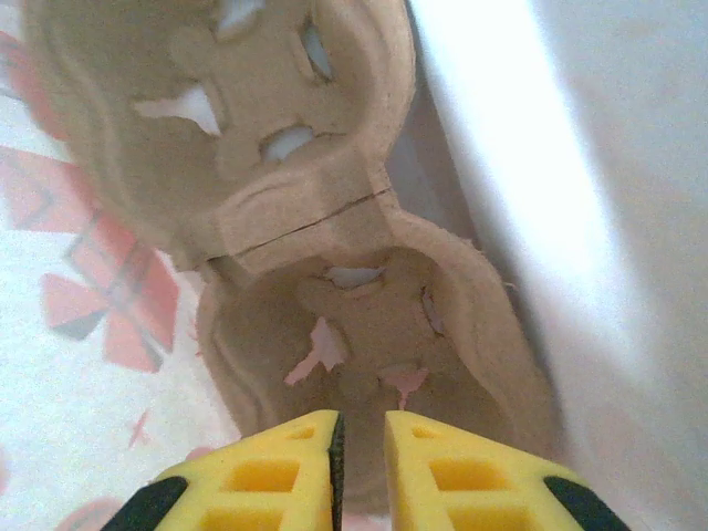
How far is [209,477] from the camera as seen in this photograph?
63 mm

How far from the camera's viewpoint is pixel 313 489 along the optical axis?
0.197 ft

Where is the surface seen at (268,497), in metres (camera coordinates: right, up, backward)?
(-0.012, -0.031, -0.058)

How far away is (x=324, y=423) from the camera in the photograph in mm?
82

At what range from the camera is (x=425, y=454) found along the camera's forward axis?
2.72 inches

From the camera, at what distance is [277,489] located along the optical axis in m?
0.070

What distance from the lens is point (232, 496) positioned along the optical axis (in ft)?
0.191

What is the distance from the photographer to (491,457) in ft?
0.225

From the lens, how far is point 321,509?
0.061 meters

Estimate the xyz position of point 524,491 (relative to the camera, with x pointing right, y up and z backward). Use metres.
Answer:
(0.023, -0.030, -0.058)
